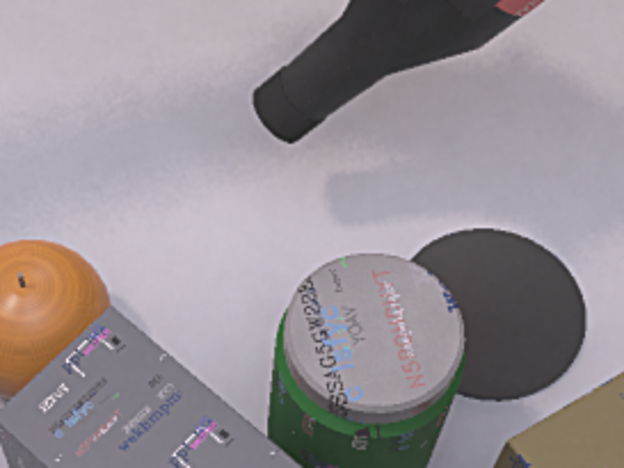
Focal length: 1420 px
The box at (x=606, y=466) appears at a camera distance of 56.3 cm.
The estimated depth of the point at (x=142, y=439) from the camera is 55.8 cm.
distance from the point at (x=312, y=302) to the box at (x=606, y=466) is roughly 12.9 cm
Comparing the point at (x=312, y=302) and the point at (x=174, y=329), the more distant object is the point at (x=174, y=329).
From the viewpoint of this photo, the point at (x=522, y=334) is 67.7 cm away.
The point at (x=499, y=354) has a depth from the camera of 67.1 cm.
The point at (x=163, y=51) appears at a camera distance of 75.1 cm.
